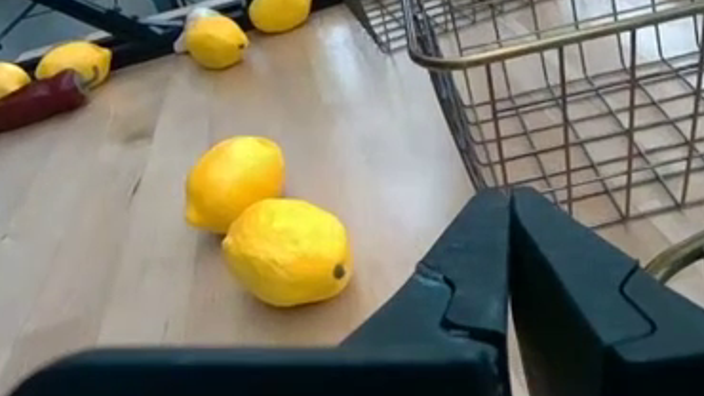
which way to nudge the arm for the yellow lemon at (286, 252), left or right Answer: left
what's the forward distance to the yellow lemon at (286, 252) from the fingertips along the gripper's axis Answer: 148 mm
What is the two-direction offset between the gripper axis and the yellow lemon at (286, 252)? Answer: left 83 mm, down 105 mm
